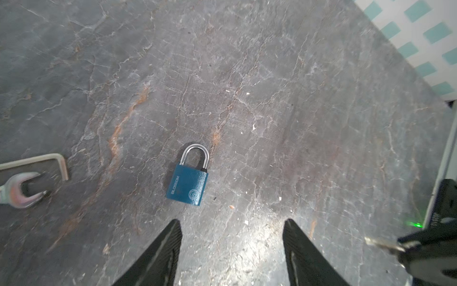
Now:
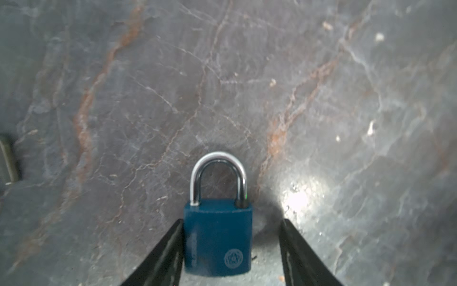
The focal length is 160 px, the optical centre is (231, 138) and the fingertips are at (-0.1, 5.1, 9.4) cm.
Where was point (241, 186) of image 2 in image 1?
[206, 158]
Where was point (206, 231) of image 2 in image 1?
[183, 176]
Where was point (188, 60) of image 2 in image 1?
[171, 107]
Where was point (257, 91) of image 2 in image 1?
[203, 117]
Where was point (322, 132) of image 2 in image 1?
[234, 131]
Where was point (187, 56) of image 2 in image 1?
[170, 106]
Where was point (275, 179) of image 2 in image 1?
[218, 155]
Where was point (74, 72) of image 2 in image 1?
[111, 117]
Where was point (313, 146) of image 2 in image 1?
[232, 137]
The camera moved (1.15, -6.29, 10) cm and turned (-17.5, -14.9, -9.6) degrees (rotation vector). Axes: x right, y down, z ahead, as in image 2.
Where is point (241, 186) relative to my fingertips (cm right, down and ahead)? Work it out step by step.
In image 1: (206, 158)
Lens distortion: small
Corrected for the turn = (206, 158) rotated by (17.5, 14.9, 9.6) degrees = (249, 108)
Shift in y = 108 − 186 = -78 px
Pixels from centre = 108 − 138 = -30 px
Depth = (focal length × move down − pixels from centre × move ahead) ÷ shift = (160 × (-6.29) − (-30) × 10) ÷ (-78) = (-1006.4 − (-300)) ÷ (-78) = -706.4 ÷ (-78) = 9.1 cm
Right of the camera = (x − centre x) × depth ÷ focal length = (241 − 231) × 9.1 ÷ 160 = 0.6 cm
Down from the camera = (y − centre y) × depth ÷ focal length = (186 − 138) × 9.1 ÷ 160 = 2.7 cm
Offset = (right, down, depth) − fingertips = (0.6, 2.7, 9.1) − (-0.1, 5.1, 9.4) = (0.7, -2.4, -0.3) cm
Between the fingers? no
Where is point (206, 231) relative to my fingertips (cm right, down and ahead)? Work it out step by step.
In image 1: (183, 176)
Lens distortion: small
Corrected for the turn = (183, 176) rotated by (17.5, 14.9, 9.6) degrees = (225, 121)
Shift in y = 121 − 231 = -110 px
Pixels from centre = 121 − 138 = -17 px
Depth = (focal length × move down − pixels from centre × move ahead) ÷ shift = (160 × (-6.29) − (-17) × 10) ÷ (-110) = (-1006.4 − (-170)) ÷ (-110) = -836.4 ÷ (-110) = 7.6 cm
Right of the camera ≈ -1.2 cm
Down from the camera ≈ 4.2 cm
Offset = (right, down, depth) − fingertips = (-1.2, 4.2, 7.6) − (-0.1, 5.1, 9.4) = (-1.1, -0.9, -1.8) cm
Between the fingers? maybe
